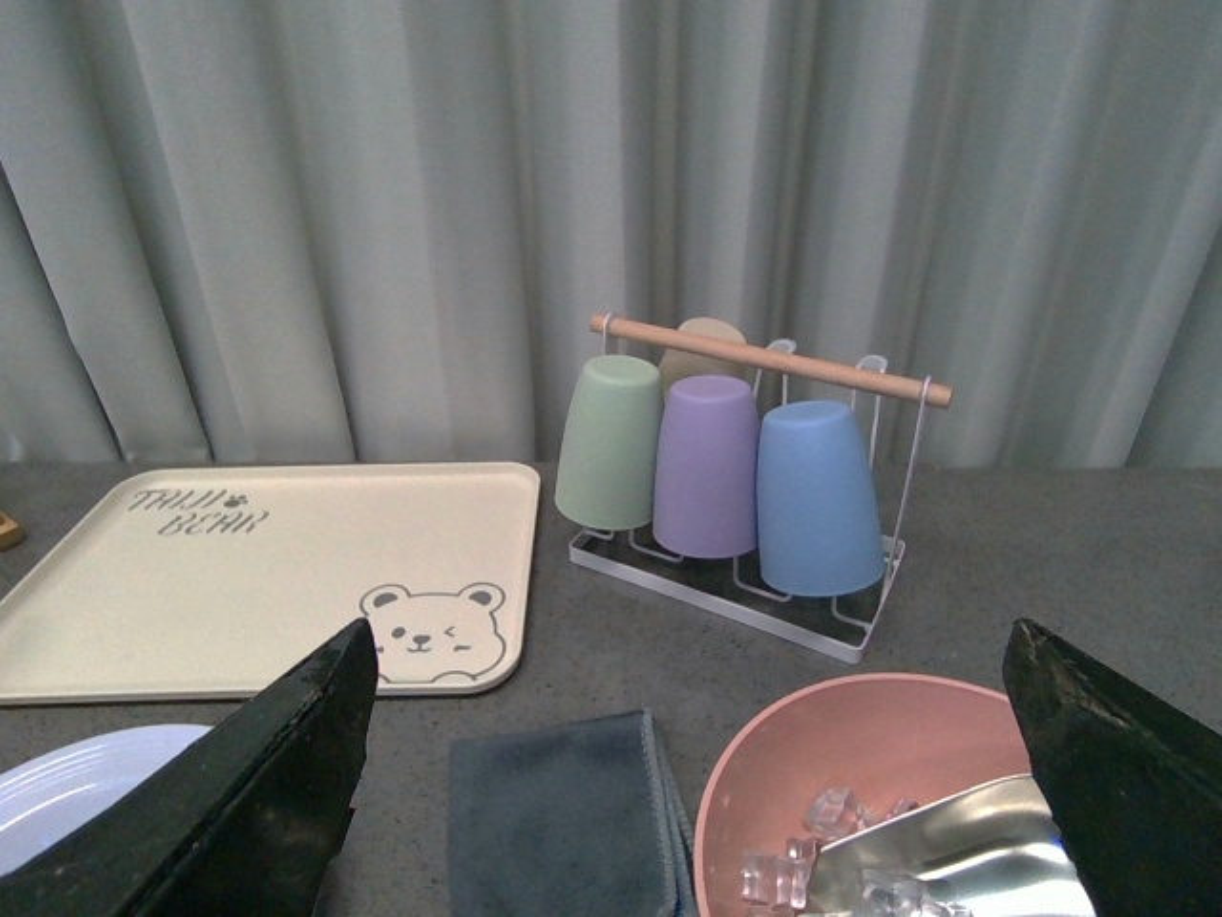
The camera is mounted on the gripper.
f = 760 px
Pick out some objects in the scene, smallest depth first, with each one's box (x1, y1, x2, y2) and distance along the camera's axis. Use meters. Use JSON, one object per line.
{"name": "clear plastic ice cube", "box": [787, 835, 821, 864], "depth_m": 0.350}
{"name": "clear plastic ice cube", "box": [806, 787, 865, 842], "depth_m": 0.360}
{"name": "pink bowl", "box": [695, 674, 1031, 917], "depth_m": 0.368}
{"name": "white plate", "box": [0, 724, 208, 875], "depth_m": 0.393}
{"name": "dark gray cloth", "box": [449, 711, 697, 917], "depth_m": 0.395}
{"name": "blue cup", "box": [756, 401, 886, 598], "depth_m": 0.455}
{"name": "purple cup", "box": [653, 374, 760, 560], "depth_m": 0.478}
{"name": "green cup", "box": [556, 353, 663, 531], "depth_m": 0.518}
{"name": "cup drying rack", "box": [569, 313, 953, 663], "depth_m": 0.524}
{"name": "beige cup", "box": [659, 317, 747, 395], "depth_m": 0.557}
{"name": "beige bear tray", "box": [0, 462, 540, 705], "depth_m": 0.583}

